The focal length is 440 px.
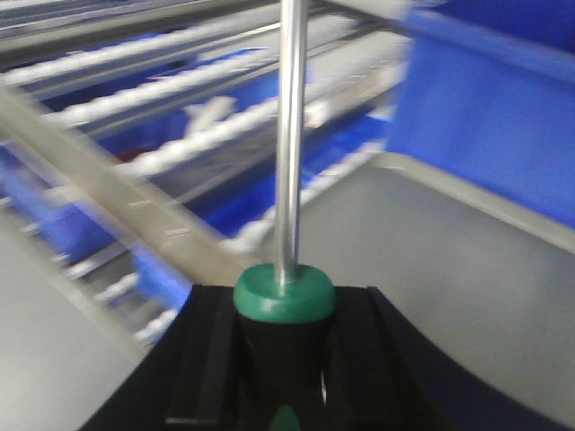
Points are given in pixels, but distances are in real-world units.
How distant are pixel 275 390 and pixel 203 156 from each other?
1.386 ft

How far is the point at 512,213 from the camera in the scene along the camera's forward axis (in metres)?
0.451

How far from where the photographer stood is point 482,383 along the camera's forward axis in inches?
3.07

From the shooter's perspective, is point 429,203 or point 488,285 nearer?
point 488,285

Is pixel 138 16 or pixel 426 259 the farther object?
pixel 138 16

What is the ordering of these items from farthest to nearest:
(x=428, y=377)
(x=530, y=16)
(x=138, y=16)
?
1. (x=138, y=16)
2. (x=530, y=16)
3. (x=428, y=377)

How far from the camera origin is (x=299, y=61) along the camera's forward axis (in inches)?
4.03

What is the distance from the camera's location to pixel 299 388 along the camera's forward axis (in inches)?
3.89

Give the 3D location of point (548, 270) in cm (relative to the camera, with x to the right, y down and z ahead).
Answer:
(23.1, 6.2, 39.8)

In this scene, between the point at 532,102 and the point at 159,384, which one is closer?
the point at 159,384

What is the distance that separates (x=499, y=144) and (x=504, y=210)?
67 millimetres

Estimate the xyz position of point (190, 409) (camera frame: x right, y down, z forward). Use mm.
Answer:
(-16, 35, 75)

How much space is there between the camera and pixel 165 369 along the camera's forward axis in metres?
0.083

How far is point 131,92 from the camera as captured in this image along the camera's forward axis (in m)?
0.595

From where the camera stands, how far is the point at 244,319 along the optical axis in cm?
9.9

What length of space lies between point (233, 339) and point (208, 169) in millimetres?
413

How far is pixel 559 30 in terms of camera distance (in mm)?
640

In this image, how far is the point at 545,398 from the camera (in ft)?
1.022

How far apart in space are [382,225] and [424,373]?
359mm

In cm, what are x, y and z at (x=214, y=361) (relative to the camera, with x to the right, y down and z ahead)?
(-1.4, 3.1, 8.6)

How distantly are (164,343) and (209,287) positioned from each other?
0.073ft

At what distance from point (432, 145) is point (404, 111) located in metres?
0.049

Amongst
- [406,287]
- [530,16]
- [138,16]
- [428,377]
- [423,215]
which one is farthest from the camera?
[138,16]
